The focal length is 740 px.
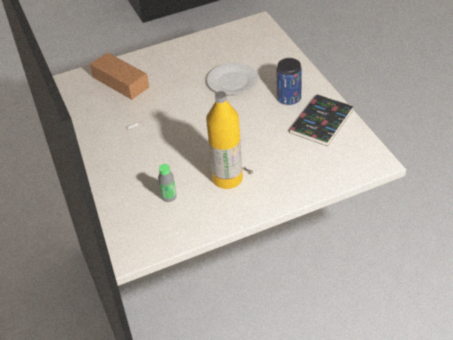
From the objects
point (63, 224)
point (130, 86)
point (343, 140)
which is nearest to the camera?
point (343, 140)

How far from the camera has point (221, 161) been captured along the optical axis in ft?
6.666

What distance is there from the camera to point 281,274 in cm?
301.5

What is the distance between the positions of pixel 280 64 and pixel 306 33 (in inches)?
77.11

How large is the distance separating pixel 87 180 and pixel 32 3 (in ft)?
10.578

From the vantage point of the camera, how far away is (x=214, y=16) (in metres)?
4.339

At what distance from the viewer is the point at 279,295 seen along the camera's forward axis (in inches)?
115.88

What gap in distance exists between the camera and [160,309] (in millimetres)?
2933

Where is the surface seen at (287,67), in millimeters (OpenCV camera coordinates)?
(187, -312, 2265)

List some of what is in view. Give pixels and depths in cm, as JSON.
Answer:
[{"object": "box", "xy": [119, 76], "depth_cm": 240.9}, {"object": "book", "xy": [321, 120], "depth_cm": 226.7}]

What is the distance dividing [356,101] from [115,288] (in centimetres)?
214.8

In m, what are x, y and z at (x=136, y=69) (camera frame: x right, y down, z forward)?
(-0.293, -0.330, 2.430)

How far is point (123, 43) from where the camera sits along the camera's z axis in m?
4.205

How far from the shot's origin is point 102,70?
2.436 metres

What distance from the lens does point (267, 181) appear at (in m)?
2.121

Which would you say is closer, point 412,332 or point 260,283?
point 412,332

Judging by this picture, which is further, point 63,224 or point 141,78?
point 63,224

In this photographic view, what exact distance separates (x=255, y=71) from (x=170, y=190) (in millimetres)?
604
